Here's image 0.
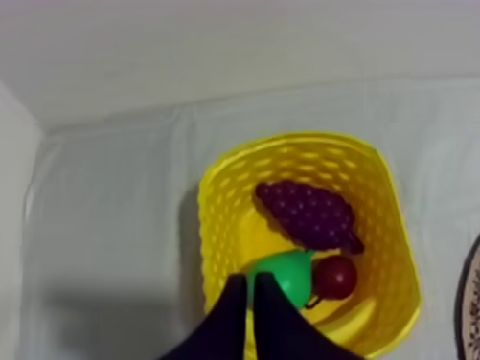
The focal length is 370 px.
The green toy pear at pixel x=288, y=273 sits 37 cm from the camera.
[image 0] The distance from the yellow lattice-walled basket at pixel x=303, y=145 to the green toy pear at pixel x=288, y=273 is 14 cm.
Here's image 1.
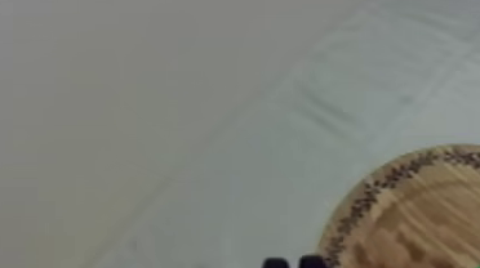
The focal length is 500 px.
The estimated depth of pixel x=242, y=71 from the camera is 72 cm.
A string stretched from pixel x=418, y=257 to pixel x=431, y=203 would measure 7 cm.
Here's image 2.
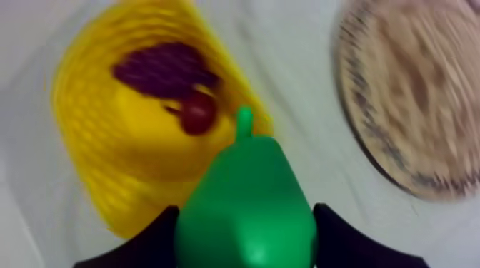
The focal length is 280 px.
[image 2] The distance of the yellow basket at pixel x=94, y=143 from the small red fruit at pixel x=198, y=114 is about 13 cm.
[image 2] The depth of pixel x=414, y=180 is 30 cm.
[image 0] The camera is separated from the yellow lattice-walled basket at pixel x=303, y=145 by 40 cm.
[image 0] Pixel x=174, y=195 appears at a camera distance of 49 cm.
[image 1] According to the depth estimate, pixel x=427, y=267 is 52 cm from the camera.
